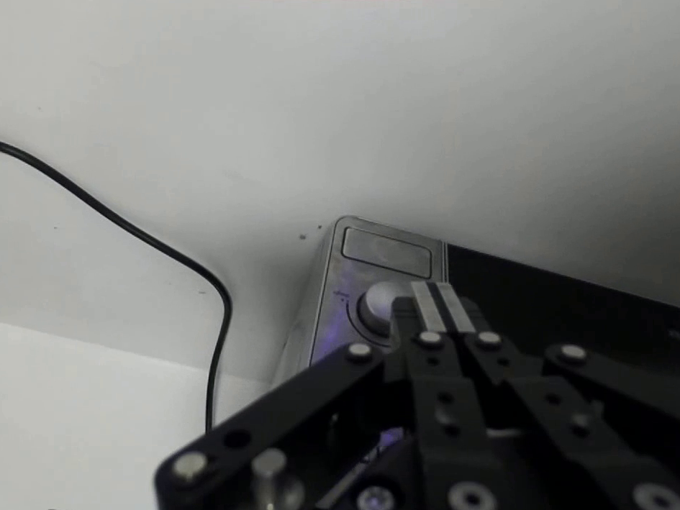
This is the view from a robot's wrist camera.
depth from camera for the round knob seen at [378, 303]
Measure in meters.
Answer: 0.275
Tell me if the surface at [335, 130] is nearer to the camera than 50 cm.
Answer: yes
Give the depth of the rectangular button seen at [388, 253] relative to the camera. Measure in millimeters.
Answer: 316
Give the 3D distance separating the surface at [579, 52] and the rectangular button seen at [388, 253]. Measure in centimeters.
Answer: 15.1
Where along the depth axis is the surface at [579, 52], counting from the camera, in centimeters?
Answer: 24.8
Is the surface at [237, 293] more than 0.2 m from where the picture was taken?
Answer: yes
